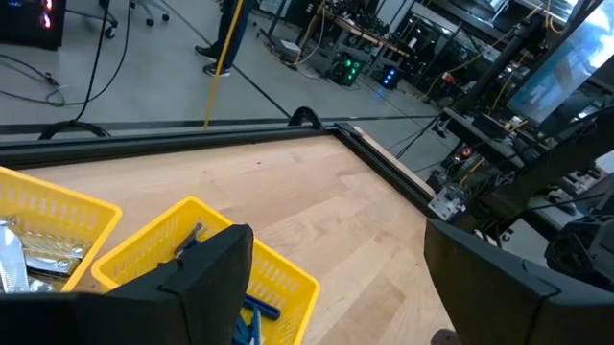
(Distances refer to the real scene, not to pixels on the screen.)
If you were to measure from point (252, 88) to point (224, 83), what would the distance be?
1.093 feet

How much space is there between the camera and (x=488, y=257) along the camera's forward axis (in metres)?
0.08

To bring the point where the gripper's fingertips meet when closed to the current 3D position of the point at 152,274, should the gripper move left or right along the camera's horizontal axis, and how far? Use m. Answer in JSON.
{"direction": "left", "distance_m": 0.044}

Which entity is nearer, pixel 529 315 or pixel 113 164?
pixel 529 315

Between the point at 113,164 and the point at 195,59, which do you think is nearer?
the point at 113,164

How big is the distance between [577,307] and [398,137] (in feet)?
13.50

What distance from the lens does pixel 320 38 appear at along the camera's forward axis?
14.737 ft

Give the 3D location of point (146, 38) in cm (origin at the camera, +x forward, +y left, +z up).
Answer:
(271.3, 143.7, 120.6)

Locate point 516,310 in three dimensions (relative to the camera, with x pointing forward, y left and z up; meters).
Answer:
(0.065, -0.044, -0.029)

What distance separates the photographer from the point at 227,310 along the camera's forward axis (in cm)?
8.2

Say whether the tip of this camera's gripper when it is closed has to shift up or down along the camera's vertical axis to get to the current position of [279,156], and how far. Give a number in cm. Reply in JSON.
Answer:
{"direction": "up", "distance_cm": 5.3}

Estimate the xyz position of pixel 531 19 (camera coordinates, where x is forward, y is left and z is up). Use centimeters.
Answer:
(105.5, -76.0, 53.6)

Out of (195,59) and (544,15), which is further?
(195,59)

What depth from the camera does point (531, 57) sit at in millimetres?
1091

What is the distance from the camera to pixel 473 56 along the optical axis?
4.87 meters

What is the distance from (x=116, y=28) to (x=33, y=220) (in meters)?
2.97

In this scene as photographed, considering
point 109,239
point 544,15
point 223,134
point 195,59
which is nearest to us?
point 109,239

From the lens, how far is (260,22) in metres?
4.98

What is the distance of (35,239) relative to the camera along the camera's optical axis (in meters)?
0.24

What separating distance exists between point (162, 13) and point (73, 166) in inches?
150.08

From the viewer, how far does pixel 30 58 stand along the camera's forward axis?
175.9cm

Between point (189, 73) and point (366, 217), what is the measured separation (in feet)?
8.34

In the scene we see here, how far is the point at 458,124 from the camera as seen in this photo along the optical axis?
1195 mm

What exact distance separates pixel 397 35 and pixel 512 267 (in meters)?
5.62

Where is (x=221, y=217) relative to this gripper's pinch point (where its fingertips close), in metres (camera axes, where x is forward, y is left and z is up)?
(0.188, 0.095, -0.021)

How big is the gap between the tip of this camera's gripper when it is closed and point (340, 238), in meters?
0.36

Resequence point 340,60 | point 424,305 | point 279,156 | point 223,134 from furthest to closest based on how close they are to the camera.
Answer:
point 340,60 > point 279,156 > point 223,134 > point 424,305
